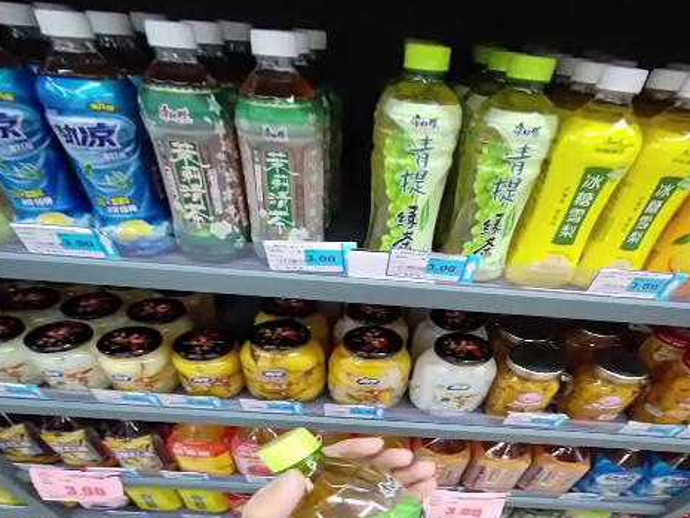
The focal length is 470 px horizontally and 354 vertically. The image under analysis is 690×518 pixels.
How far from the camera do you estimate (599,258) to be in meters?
0.416

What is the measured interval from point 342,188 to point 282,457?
0.397m

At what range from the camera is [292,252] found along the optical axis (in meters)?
0.430

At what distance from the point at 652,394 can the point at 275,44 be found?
637mm

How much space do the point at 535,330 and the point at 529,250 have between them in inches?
10.00

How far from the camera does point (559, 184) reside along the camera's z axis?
380 mm

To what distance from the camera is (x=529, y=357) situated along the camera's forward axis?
20.65 inches

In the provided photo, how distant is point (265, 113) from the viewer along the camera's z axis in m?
0.370

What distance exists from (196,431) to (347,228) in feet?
1.594

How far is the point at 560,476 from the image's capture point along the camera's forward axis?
66.3 cm

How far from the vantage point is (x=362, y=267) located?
1.406 ft

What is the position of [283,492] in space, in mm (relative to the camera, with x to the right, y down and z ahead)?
(-29, 137, 189)

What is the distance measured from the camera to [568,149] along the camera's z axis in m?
0.364

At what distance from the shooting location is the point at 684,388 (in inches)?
20.64

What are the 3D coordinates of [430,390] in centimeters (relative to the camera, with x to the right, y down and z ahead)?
(10.6, 21.7, 55.5)

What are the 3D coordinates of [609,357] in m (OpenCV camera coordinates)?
(0.330, 0.160, 0.541)
